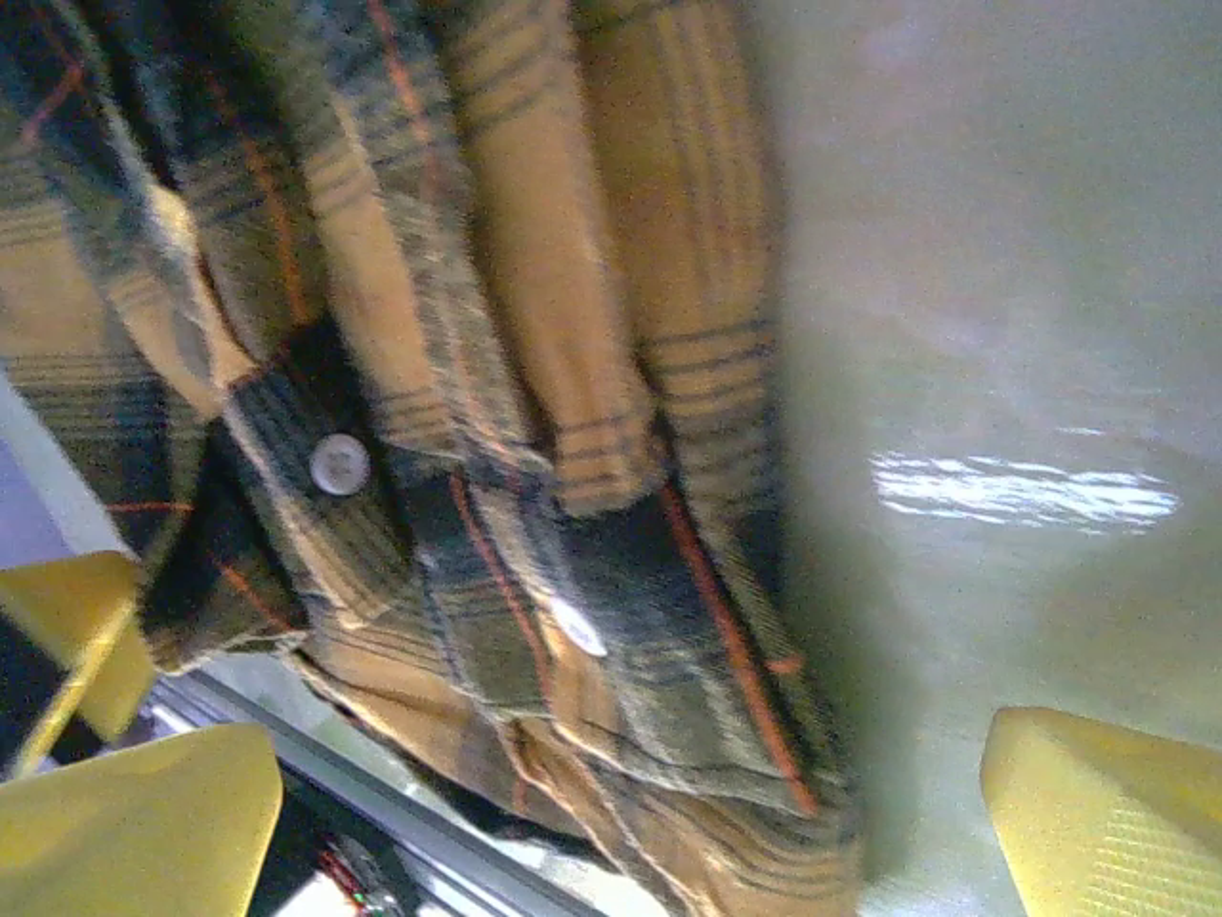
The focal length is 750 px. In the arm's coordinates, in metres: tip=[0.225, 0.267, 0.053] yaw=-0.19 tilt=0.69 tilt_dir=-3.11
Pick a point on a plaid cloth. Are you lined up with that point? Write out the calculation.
Plaid cloth: at (461, 237)
Where the gripper would land, going straight down: (711, 661)
Offset right in the picture ≈ -0.041 m
Offset up in the picture ≈ 0.053 m
Picture right, in the arm's axes = (cos(yaw), sin(yaw)) = (cos(-0.19), sin(-0.19)) = (0.982, -0.189)
Picture up, in the arm's axes = (-sin(yaw), cos(yaw)) = (0.189, 0.982)
Move = offset right · picture right + offset up · picture up = -0.041 · (0.982, -0.189) + 0.053 · (0.189, 0.982) = (-0.030, 0.060) m
New position = tip + move = (0.225, 0.267) + (-0.030, 0.060) = (0.195, 0.327) m
Distance to move = √((-0.030)² + 0.060²) = 0.067 m
Lined up (within 0.02 m)? 0.067 ≥ 0.02, so no
